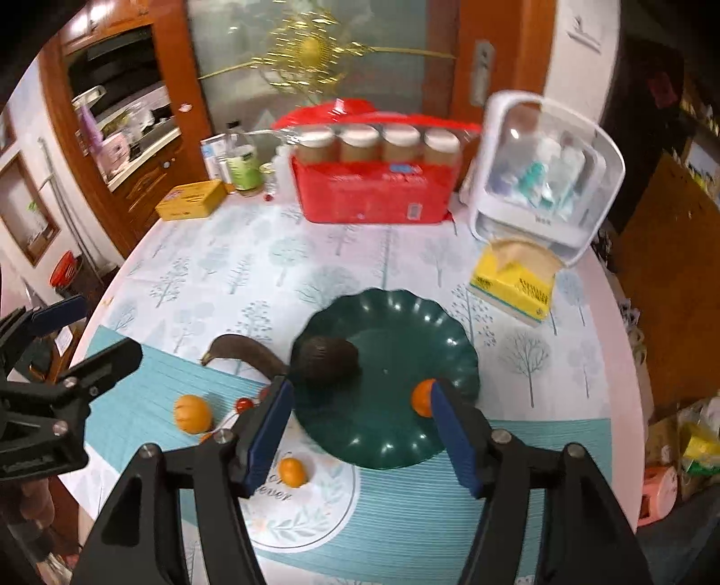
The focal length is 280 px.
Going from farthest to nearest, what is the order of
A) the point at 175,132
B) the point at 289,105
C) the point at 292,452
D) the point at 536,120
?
the point at 175,132 > the point at 289,105 > the point at 536,120 > the point at 292,452

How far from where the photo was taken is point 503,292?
37.7cm

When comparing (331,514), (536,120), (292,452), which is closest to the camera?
(331,514)

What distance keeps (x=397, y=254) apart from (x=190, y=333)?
1.235 feet

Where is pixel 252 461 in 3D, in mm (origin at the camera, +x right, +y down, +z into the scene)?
(-33, 46, 70)

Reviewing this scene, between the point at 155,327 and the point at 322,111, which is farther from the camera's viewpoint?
the point at 155,327

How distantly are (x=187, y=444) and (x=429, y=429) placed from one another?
321mm

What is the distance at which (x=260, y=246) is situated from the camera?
490 mm

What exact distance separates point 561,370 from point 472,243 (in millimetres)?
286

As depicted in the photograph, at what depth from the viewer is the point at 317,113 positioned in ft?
1.151

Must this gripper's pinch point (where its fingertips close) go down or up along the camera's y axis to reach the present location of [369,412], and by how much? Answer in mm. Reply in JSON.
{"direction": "down", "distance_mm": 88}

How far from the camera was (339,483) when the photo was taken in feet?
0.896

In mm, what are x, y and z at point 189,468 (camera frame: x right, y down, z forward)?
(-54, 50, 63)

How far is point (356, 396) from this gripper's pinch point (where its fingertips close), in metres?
0.211

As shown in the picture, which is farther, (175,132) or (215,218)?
(175,132)

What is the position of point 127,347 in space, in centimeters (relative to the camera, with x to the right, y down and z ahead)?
(-12.1, 2.0, 10.3)

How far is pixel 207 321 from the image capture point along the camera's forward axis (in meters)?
0.399

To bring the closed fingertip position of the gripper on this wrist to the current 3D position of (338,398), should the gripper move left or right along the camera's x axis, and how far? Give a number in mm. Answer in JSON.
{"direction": "left", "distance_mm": 30}

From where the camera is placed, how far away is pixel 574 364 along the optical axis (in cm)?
34.0

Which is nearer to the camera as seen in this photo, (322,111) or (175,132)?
(322,111)

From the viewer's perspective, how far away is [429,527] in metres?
0.237

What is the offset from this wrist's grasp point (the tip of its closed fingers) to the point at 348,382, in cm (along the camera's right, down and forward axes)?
(-1.7, 5.6, 20.9)

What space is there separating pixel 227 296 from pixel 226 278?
0.144 ft

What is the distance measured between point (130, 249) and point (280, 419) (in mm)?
1569

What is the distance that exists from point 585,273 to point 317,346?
0.569 m

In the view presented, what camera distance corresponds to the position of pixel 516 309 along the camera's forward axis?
0.382 m

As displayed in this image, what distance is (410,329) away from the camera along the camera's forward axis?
37.8cm
